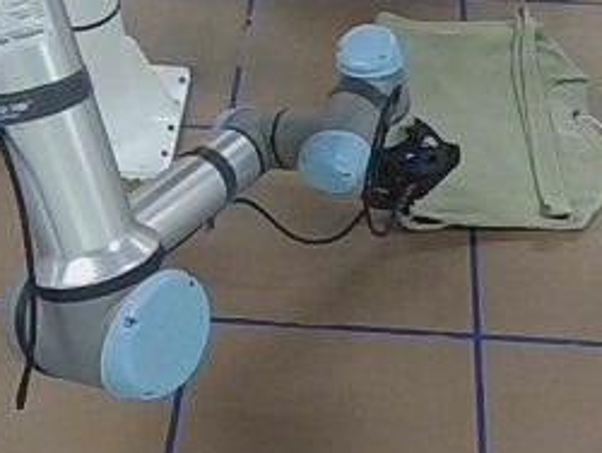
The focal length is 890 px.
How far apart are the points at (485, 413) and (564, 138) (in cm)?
55.5
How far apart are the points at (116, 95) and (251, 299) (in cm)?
40.7
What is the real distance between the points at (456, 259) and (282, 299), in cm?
26.7
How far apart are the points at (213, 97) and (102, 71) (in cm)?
23.5
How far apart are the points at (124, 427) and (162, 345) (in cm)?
41.6
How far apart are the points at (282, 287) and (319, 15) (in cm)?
65.6
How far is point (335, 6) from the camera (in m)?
1.686
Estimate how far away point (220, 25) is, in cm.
163.6
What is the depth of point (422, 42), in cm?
157.8
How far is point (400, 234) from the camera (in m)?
1.345
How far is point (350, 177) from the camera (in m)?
1.020
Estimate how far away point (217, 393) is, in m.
1.183
